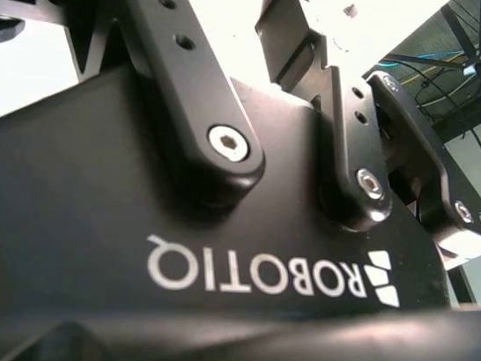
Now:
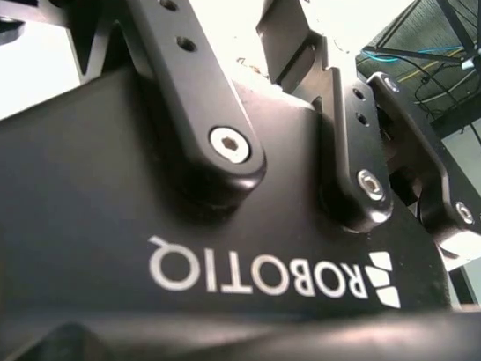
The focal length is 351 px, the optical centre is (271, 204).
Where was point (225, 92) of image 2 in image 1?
moved
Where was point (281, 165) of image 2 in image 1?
moved
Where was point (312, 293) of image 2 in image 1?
moved
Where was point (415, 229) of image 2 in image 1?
on the gripper
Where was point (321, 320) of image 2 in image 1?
on the gripper
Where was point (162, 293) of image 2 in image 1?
on the gripper
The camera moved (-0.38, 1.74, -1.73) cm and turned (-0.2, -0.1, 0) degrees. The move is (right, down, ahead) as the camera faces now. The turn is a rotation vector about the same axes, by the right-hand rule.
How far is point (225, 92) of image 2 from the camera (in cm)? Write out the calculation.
Same point in image 1: it moved, so can't triangulate
Depth by eye ≈ 8.0 cm
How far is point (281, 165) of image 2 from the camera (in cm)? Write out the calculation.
Same point in image 1: it moved, so can't triangulate
Depth by eye ≈ 8.8 cm
